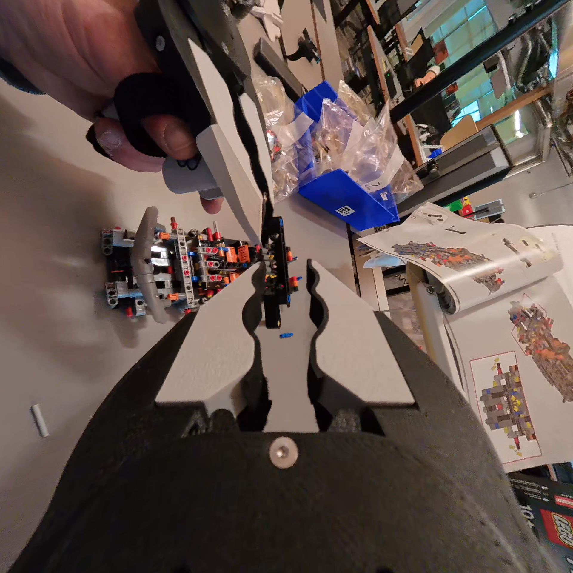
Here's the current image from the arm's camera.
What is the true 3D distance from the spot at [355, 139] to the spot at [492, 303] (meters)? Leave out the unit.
0.449
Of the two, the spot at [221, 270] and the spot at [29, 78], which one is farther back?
spot at [221, 270]
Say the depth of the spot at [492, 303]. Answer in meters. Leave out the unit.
0.356
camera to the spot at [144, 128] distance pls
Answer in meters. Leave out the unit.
0.132
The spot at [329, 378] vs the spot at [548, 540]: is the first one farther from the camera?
No.
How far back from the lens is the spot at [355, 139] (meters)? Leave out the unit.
0.565
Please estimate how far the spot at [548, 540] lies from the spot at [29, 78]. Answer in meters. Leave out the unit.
0.749
